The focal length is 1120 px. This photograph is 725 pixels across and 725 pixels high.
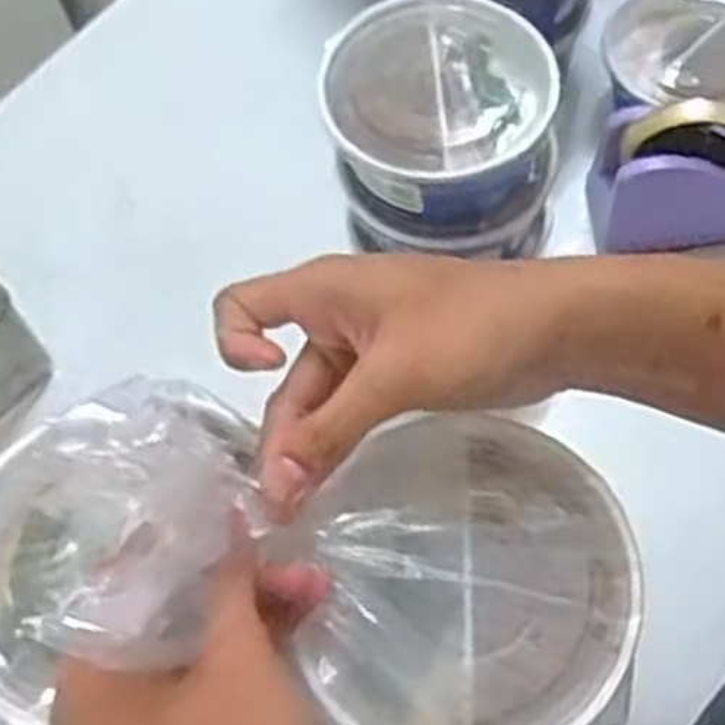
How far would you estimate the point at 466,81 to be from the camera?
1.990 ft

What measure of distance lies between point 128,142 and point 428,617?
557mm

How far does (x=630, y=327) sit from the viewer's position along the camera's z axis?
39.7 centimetres

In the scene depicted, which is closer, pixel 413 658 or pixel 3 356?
pixel 413 658

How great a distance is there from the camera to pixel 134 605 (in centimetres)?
34.7

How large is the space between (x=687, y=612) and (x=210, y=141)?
0.495 meters

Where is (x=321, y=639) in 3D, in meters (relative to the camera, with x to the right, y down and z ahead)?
(-0.012, 0.095, 0.405)

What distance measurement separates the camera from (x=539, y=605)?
0.415m

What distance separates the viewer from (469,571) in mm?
415

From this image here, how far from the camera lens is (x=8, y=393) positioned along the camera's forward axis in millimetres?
749

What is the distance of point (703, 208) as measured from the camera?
0.722m

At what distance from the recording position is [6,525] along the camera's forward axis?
1.477 ft

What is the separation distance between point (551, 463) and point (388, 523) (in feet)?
0.227

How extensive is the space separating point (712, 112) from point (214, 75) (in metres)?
0.391

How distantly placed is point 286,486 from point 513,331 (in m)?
0.094

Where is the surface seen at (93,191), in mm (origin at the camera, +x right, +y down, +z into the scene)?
(-192, -127, 859)

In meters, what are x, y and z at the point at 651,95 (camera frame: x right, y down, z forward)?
(0.199, -0.185, 0.748)

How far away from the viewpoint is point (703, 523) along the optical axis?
649 millimetres

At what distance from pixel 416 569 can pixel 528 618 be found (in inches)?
1.77
